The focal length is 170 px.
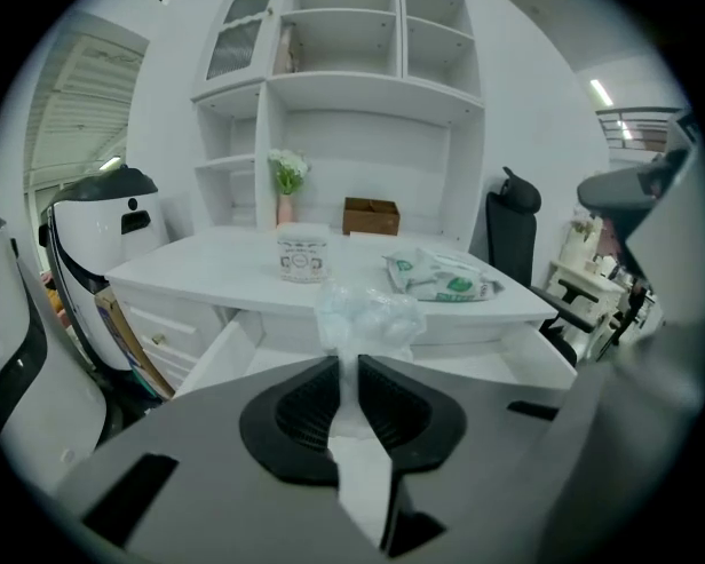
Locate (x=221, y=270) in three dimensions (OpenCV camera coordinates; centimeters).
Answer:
(-22.9, -1.9, 25.7)

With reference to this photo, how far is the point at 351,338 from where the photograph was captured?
11.6cm

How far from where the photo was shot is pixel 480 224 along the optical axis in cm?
69.9

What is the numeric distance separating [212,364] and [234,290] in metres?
0.102

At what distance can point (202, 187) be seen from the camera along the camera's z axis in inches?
17.60

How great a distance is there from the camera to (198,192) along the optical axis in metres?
0.442

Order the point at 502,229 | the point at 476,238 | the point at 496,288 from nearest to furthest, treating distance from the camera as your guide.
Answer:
the point at 496,288, the point at 502,229, the point at 476,238

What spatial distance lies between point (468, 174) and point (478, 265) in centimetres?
34.5

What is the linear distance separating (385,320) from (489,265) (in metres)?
0.487

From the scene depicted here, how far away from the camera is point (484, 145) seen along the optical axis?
1.240 feet

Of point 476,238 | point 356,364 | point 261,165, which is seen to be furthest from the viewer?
point 476,238

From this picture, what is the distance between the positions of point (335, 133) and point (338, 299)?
0.744 meters

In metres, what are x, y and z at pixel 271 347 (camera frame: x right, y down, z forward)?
(-0.147, 0.121, 0.288)

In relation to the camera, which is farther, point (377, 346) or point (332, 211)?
point (332, 211)

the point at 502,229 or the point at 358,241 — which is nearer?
the point at 358,241

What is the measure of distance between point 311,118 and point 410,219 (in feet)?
1.950

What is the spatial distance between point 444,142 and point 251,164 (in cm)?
78.1

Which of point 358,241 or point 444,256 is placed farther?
point 358,241

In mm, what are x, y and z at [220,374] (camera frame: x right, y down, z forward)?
(-171, 123, 176)

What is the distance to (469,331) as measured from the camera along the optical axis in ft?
0.979

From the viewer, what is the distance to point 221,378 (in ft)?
0.582

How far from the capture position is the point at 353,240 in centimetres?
49.8

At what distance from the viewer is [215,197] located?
0.532m
